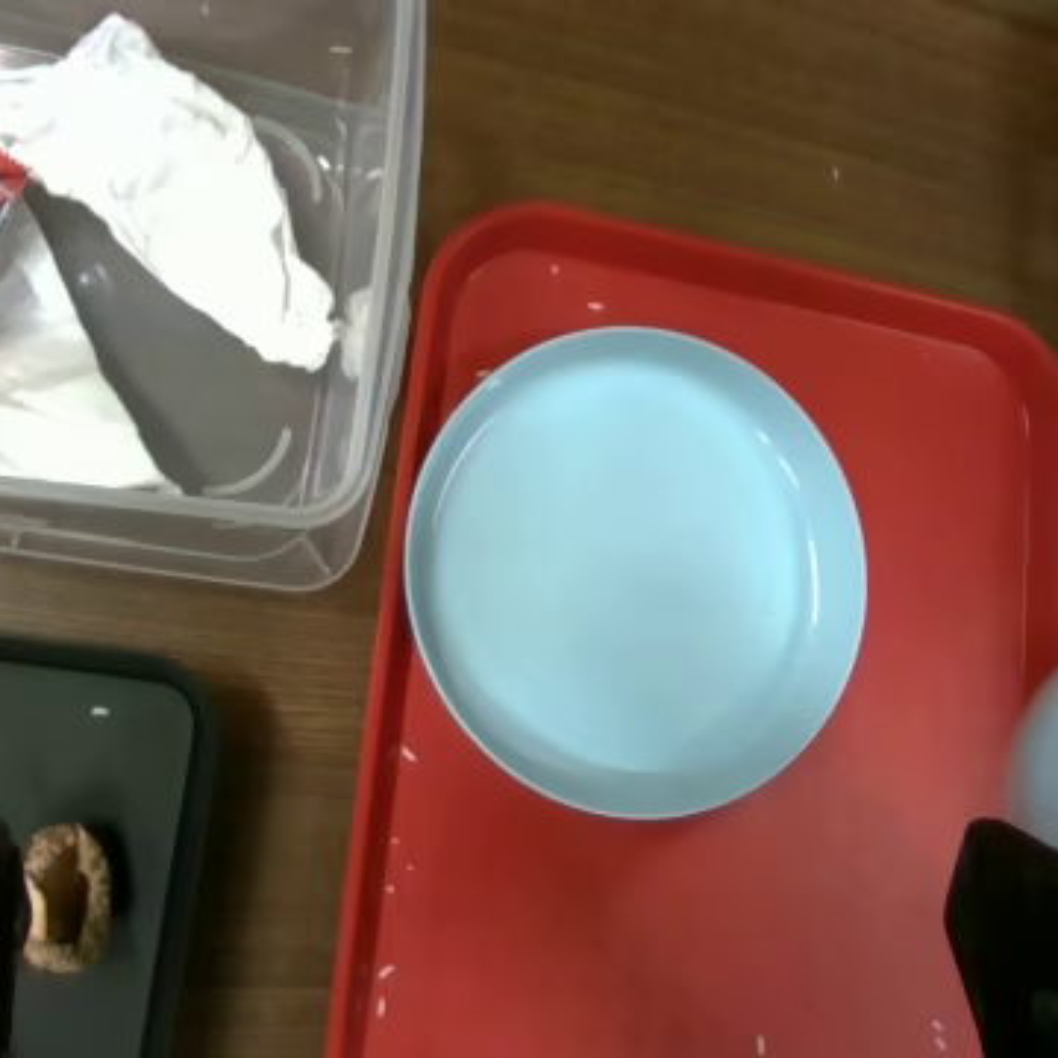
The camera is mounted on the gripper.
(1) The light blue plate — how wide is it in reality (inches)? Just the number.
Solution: 7.1
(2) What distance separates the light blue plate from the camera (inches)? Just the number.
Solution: 14.8
